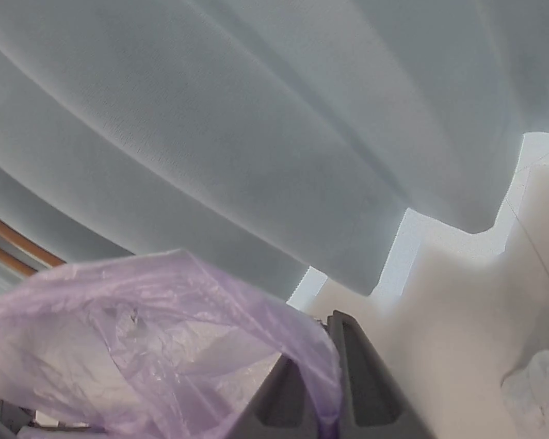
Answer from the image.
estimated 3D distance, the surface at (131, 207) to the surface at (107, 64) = 20.3 centimeters
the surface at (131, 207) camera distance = 34.3 centimeters
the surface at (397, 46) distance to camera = 12.4 centimeters
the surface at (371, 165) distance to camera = 28.5 centimeters
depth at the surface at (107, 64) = 17.5 centimeters
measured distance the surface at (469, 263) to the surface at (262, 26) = 34.8 centimeters
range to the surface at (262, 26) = 16.8 centimeters
